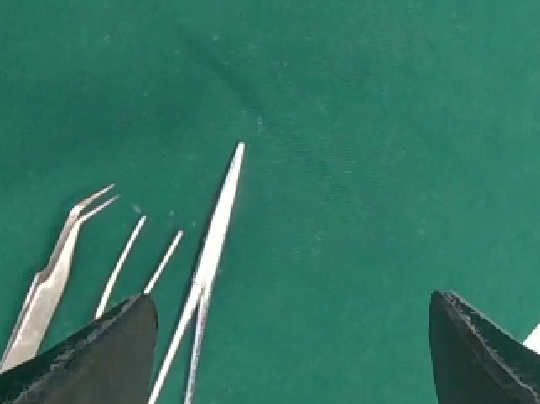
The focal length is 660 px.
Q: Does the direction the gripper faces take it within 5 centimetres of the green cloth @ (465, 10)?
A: no
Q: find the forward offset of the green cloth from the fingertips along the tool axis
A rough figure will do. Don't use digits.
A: fifteen centimetres
